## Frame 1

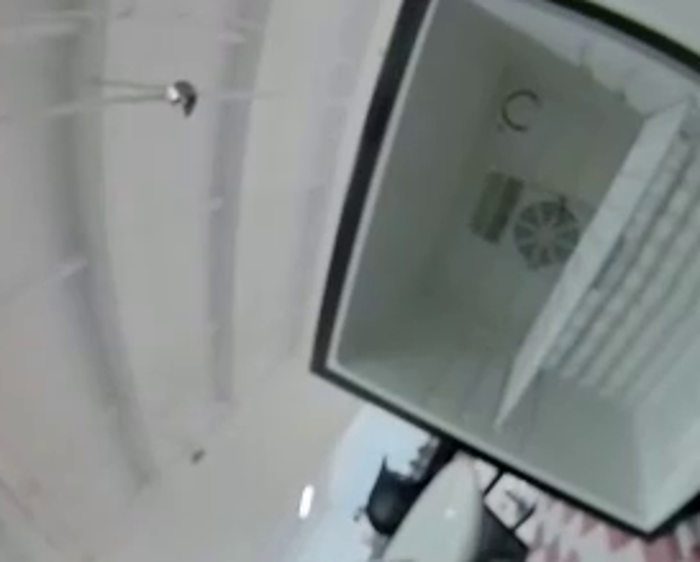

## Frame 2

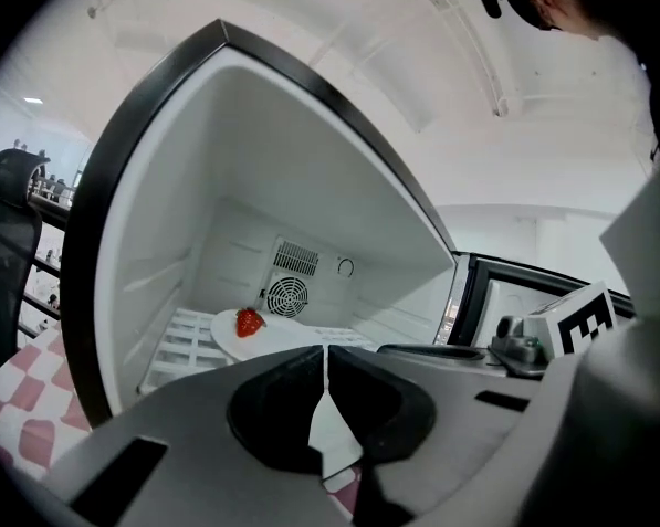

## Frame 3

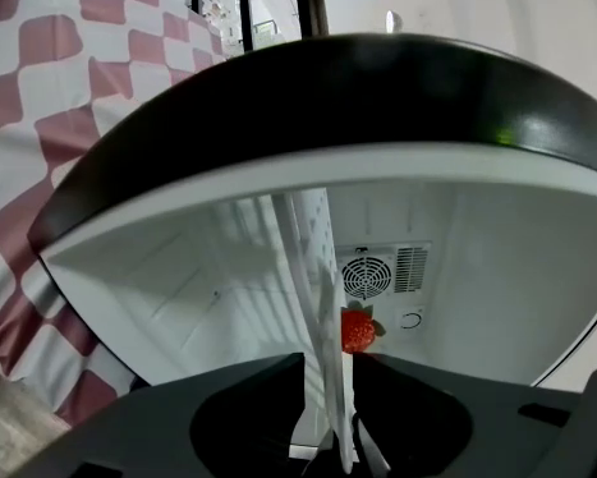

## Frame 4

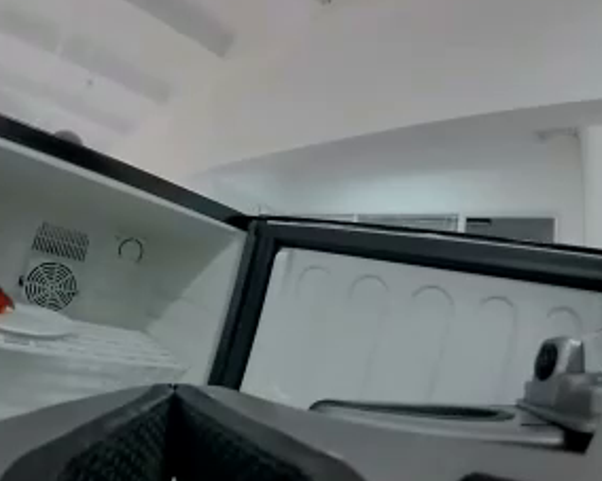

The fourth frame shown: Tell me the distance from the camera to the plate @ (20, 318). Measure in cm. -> 29.4 cm
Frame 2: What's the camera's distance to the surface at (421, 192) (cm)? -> 14.5 cm
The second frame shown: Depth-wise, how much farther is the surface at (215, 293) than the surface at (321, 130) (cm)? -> 14.5 cm
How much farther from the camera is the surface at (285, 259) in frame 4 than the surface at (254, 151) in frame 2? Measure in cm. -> 26.9 cm
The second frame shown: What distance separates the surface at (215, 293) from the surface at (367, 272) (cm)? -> 32.2 cm
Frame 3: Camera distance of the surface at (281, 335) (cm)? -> 38.4 cm
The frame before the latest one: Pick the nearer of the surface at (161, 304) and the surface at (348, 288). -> the surface at (161, 304)
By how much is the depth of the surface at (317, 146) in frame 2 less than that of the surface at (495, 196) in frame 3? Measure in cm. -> 3.6 cm
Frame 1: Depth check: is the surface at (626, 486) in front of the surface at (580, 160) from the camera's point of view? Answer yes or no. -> yes
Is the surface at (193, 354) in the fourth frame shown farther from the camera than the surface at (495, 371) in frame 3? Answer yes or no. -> yes
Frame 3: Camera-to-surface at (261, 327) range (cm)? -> 38.3 cm
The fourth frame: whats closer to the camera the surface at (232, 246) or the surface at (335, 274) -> the surface at (335, 274)
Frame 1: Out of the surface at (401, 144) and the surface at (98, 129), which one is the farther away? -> the surface at (98, 129)
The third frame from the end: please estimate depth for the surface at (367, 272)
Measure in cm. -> 39.9 cm
